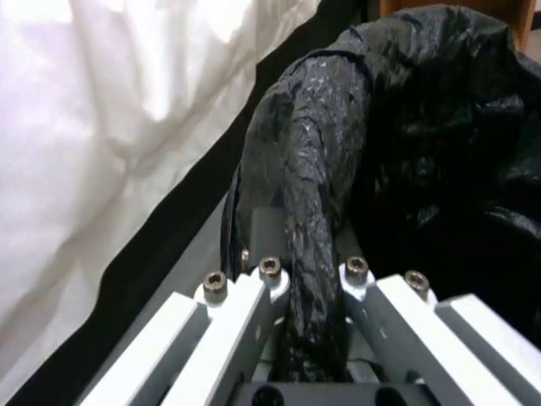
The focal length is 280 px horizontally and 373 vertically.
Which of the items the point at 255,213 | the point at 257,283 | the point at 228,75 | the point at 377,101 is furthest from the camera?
the point at 228,75

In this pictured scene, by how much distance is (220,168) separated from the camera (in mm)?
442

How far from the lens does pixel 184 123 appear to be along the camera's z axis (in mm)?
298

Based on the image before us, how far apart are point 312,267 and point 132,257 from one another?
26.9cm

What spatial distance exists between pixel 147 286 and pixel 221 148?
190mm

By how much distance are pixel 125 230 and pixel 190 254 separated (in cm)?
12.9

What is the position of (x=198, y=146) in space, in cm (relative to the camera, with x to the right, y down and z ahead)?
(-8.3, -4.9, 32.5)

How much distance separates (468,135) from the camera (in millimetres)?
165

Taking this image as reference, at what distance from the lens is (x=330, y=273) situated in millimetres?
92

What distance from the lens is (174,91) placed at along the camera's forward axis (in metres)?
0.271

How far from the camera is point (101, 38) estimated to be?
0.211 meters

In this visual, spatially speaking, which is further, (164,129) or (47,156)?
(164,129)

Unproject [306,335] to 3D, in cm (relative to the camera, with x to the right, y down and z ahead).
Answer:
(1.2, 3.3, 8.9)

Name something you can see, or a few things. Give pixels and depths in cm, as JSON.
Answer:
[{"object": "crinkly black plastic bag", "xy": [429, 136], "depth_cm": 16.8}]

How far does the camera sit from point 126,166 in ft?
0.821

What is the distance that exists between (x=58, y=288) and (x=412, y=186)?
0.268m

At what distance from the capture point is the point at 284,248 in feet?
0.346

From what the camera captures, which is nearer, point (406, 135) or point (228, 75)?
point (406, 135)
